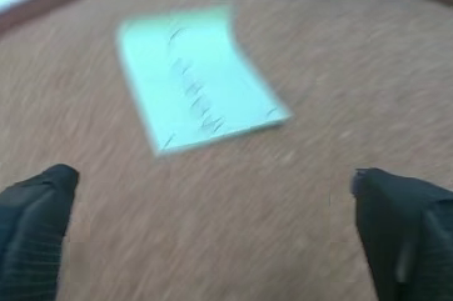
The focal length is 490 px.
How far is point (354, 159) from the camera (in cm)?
18.2
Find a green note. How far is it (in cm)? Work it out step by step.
Position in the image: (199, 93)
Opposite edges: (131, 91), (248, 60)
Apparent size = √((248 - 131)² + (91 - 60)²) = 121 px
Physical size ≈ 5.6 cm
Distance = focal length × physical size / apparent size = 490 × 5.6 / 121 = 22.7 cm
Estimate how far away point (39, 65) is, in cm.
22.3
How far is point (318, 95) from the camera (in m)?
0.209
